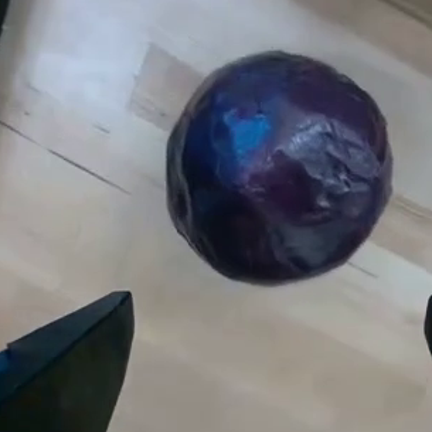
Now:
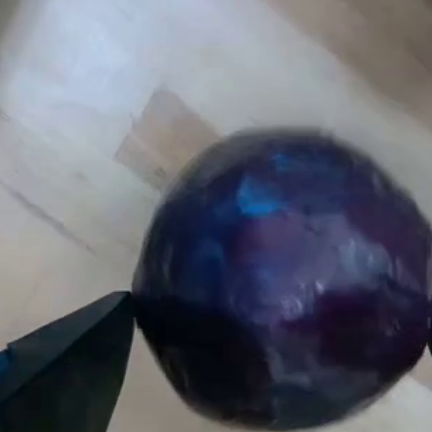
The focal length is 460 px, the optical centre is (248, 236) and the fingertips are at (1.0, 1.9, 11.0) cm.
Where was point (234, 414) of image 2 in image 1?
[249, 269]
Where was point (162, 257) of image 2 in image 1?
[174, 167]
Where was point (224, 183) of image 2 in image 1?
[205, 103]
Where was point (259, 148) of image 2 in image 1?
[227, 72]
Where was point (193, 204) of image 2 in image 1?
[186, 123]
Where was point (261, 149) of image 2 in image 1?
[228, 73]
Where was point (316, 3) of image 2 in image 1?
out of view
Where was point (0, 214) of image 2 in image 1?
[46, 171]
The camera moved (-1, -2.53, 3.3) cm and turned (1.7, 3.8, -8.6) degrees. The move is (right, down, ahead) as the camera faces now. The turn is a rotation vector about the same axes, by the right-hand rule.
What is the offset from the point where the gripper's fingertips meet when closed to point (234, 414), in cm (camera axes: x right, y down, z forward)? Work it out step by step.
In image 1: (249, 269)
Lens distortion: small
Corrected for the turn = (249, 269) rotated by (-1.7, -3.8, 8.6) degrees = (213, 280)
Disparity in y = 280 - 414 = -134 px
Pixels from centre = 280 - 236 = 44 px
Depth = (focal length * move down - pixels from centre * move ahead) / disparity = (460 * (-2.53) - 44 * 3.3) / (-134) = (-1163.8 - 145.2) / (-134) = -1309 / (-134) = 9.8 cm
Right of the camera = (x - centre x) * depth / focal length = (234 - 248) * 9.8 / 460 = -0.3 cm
Down from the camera = (y - centre y) * depth / focal length = (414 - 236) * 9.8 / 460 = 3.8 cm
Offset = (right, down, depth) - fingertips = (-0.3, 3.8, 9.8) - (1.0, 1.9, 11.0) = (-1.3, 1.9, -1.2) cm
Would the fingertips close on that exact spot? maybe
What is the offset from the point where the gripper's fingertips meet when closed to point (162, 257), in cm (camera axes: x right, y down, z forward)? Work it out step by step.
In image 1: (174, 167)
Lens distortion: small
Corrected for the turn = (174, 167) rotated by (-1.7, -3.8, 8.6) degrees = (153, 167)
Disparity in y = 167 - 257 = -90 px
Pixels from centre = 167 - 236 = -69 px
Depth = (focal length * move down - pixels from centre * move ahead) / disparity = (460 * (-2.53) - (-69) * 3.3) / (-90) = (-1163.8 - (-227.7)) / (-90) = -936.1 / (-90) = 10.4 cm
Right of the camera = (x - centre x) * depth / focal length = (162 - 248) * 10.4 / 460 = -1.9 cm
Down from the camera = (y - centre y) * depth / focal length = (257 - 236) * 10.4 / 460 = 0.5 cm
Offset = (right, down, depth) - fingertips = (-1.9, 0.5, 10.4) - (1.0, 1.9, 11.0) = (-2.9, -1.4, -0.6) cm
Would the fingertips close on that exact spot? maybe
